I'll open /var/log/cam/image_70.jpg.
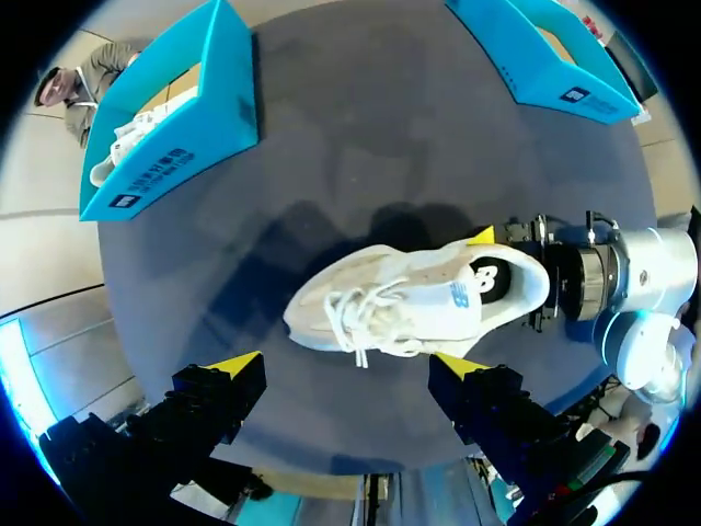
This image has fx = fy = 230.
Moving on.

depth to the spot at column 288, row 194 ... 11.2 in.
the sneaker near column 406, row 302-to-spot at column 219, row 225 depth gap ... 4.2 in.
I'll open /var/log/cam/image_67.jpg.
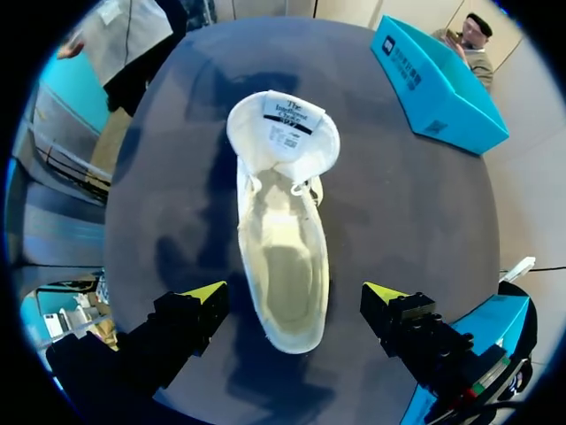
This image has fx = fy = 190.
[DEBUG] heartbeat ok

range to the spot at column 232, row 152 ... 10.5 in.
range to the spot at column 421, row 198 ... 10.9 in.
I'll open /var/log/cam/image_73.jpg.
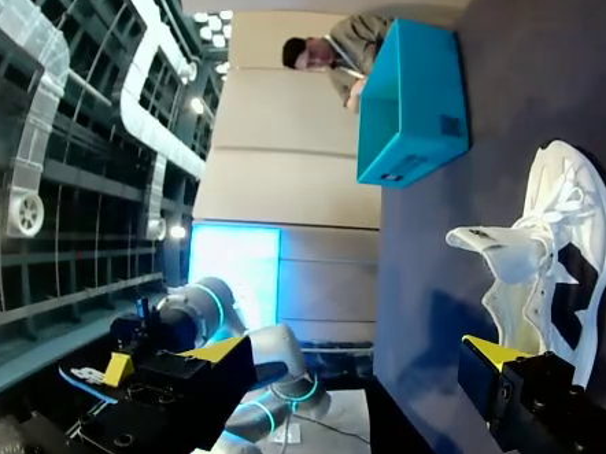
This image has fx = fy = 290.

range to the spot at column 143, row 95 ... 175.2 in.
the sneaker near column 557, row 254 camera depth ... 6.8 in.
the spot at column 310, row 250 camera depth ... 82.4 in.
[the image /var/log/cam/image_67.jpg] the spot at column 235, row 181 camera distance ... 10.2 in.
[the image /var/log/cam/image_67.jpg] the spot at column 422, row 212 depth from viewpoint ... 10.7 in.
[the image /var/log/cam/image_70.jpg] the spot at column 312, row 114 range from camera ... 10.5 in.
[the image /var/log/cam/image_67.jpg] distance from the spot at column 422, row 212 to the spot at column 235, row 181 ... 12.3 in.
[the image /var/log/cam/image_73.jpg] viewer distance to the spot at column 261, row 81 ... 94.4 in.
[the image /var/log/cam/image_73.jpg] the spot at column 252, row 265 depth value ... 76.9 in.
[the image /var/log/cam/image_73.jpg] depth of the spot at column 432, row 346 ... 21.6 in.
